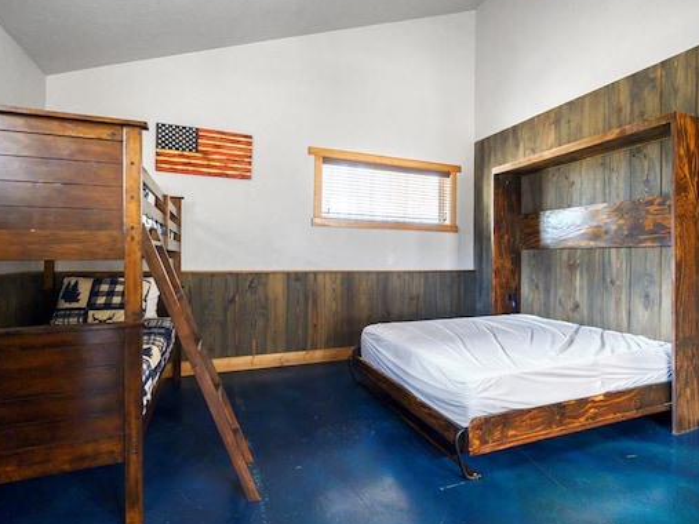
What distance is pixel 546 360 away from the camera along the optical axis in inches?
82.3

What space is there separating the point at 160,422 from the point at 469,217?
3.86m

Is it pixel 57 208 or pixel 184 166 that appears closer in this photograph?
pixel 57 208

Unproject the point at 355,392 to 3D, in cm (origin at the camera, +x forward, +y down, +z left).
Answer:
(290, 106, -4)

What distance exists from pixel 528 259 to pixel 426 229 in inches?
44.6

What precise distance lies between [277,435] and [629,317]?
2.94m

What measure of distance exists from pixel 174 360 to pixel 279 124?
8.08 ft

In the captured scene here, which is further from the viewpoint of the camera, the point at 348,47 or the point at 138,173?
the point at 348,47

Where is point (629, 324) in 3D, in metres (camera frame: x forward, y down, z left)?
(3.00, 0.51, -2.31)

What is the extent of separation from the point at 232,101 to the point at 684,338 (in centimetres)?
401

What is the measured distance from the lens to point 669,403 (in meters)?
2.36

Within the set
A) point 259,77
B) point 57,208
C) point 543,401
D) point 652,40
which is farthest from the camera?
point 259,77

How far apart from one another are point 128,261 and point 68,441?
726 millimetres

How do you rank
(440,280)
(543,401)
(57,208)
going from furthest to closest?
(440,280) → (543,401) → (57,208)

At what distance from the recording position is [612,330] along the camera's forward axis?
10.3 feet

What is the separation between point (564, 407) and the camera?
2012 millimetres

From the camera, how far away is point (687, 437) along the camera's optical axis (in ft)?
7.45

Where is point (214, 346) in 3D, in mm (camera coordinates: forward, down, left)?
(3299, 799, 1292)

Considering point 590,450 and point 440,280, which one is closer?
point 590,450

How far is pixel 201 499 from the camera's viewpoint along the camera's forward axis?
1594 millimetres

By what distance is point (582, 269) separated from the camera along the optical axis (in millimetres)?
3356

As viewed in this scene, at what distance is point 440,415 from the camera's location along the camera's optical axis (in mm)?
1937

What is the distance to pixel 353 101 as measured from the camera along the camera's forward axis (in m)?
3.80
